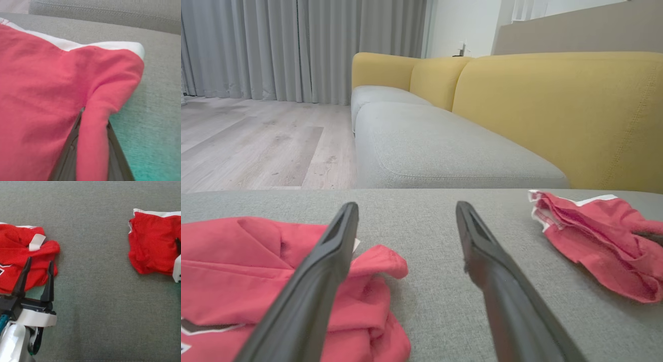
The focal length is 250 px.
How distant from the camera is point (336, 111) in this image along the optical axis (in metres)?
2.86

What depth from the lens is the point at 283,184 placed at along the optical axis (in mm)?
1120

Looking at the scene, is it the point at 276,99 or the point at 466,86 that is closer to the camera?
the point at 466,86

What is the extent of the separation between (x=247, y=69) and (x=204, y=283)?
379.6cm

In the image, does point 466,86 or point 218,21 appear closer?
point 466,86

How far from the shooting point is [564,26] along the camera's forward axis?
3.966ft

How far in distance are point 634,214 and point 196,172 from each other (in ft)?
5.18

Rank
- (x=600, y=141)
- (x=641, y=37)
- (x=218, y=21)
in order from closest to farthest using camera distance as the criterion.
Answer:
1. (x=600, y=141)
2. (x=641, y=37)
3. (x=218, y=21)

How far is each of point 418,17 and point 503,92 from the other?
111.38 inches

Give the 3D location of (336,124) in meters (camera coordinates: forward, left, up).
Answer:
(2.322, 0.819, 0.546)

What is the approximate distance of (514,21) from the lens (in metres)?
1.69

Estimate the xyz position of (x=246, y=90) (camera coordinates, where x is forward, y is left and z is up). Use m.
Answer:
(3.036, 2.273, 1.176)

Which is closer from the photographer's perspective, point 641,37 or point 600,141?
point 600,141

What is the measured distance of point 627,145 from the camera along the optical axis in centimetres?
64.9

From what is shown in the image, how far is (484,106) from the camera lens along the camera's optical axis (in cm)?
126.7

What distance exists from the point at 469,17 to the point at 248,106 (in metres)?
2.47

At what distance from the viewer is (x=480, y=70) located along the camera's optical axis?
1332 mm

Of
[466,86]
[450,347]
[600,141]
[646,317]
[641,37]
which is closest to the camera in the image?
[450,347]

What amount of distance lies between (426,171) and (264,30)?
136.96 inches

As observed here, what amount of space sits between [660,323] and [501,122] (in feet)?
3.27

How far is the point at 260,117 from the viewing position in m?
2.28

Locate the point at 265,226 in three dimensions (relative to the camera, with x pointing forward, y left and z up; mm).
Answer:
(180, 122, -35)

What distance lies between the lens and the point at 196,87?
9.334 feet
